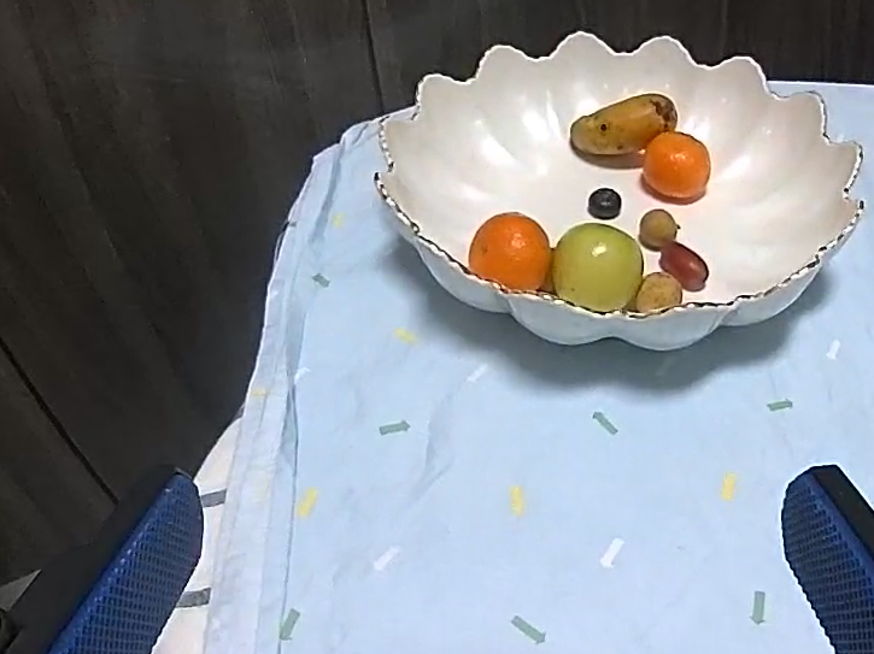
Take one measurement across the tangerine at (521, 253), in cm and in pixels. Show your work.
True size ≈ 4.2 cm
Edges: (474, 235), (550, 265)
Size in pixels = sqrt((550 - 474)^2 + (265 - 235)^2) = 82 px
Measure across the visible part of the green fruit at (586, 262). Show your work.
True size ≈ 4.7 cm
Edges: (553, 252), (640, 280)
Size in pixels = sqrt((640 - 553)^2 + (280 - 252)^2) = 91 px
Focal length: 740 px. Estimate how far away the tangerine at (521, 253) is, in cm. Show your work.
Distance from the camera = focal length * true size / size in pixels = 740 * 4.2 / 82 = 37.9 cm
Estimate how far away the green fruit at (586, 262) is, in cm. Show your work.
Distance from the camera = focal length * true size / size in pixels = 740 * 4.7 / 91 = 38.2 cm
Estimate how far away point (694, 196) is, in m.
0.467
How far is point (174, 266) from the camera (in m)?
0.603
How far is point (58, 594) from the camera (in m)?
0.072
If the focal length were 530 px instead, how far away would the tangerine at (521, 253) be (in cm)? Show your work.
Distance from the camera = focal length * true size / size in pixels = 530 * 4.2 / 82 = 27.1 cm
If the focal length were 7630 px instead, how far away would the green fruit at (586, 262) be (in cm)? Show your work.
Distance from the camera = focal length * true size / size in pixels = 7630 * 4.7 / 91 = 394.1 cm
